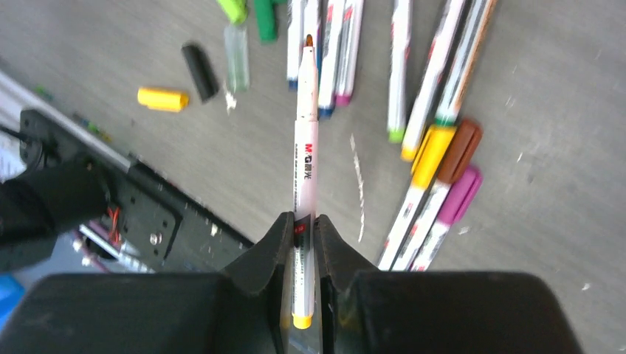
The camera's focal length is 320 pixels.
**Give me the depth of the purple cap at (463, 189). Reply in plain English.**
The purple cap at (463, 189) has a depth from the camera of 19.4 cm.

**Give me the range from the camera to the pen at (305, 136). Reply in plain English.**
The distance between the lens and the pen at (305, 136) is 12.8 cm.

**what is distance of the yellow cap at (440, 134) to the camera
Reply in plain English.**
The camera sees the yellow cap at (440, 134) at a depth of 18.8 cm.

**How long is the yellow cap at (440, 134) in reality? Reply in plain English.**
The longest measurement of the yellow cap at (440, 134) is around 4.0 cm.

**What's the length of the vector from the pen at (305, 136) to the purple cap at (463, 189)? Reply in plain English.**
Taking depth into account, the pen at (305, 136) and the purple cap at (463, 189) are 11.9 cm apart.

